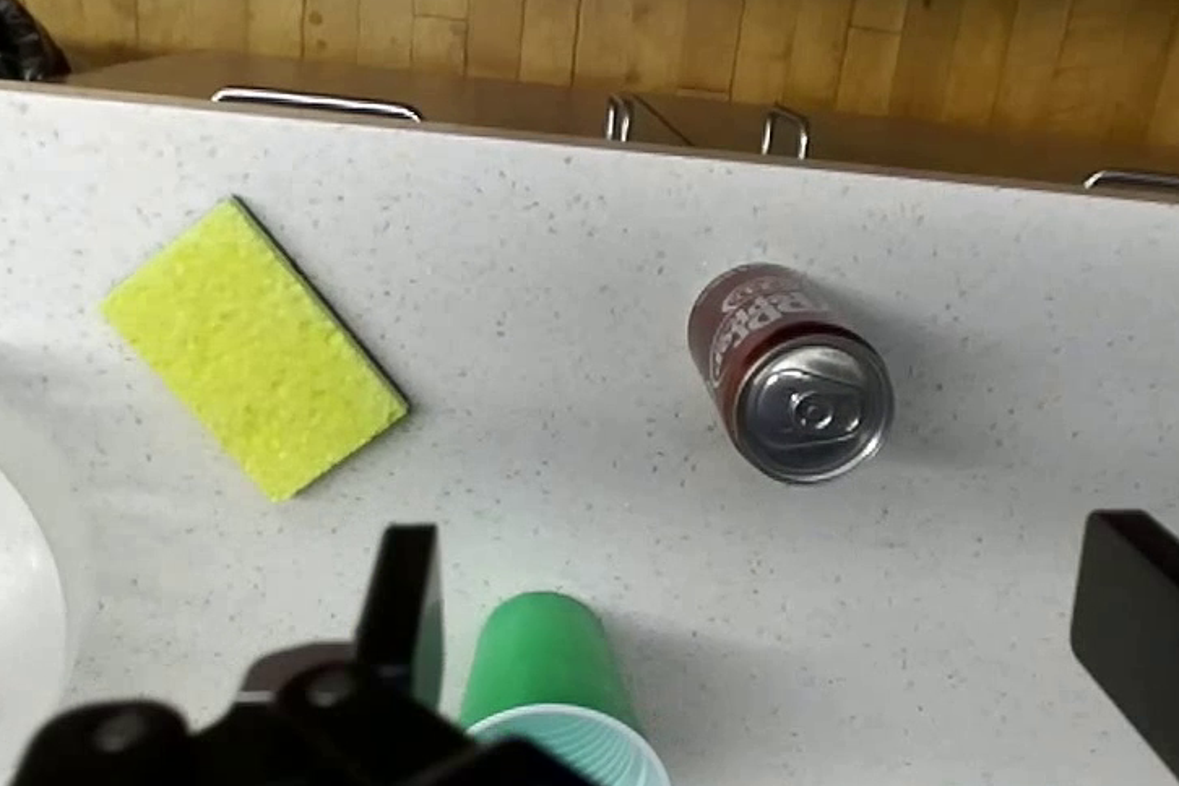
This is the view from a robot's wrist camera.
Q: Is the yellow sponge closer to the image's left edge than to its right edge?
A: yes
Q: Which side of the yellow sponge is the green cup on, left or right?
A: right
Q: Which has less clearance from the photo's top edge, the yellow sponge or the green cup?
A: the yellow sponge
Q: Which of the yellow sponge or the green cup survives longer if the picture is cropped upward from its bottom?
A: the yellow sponge
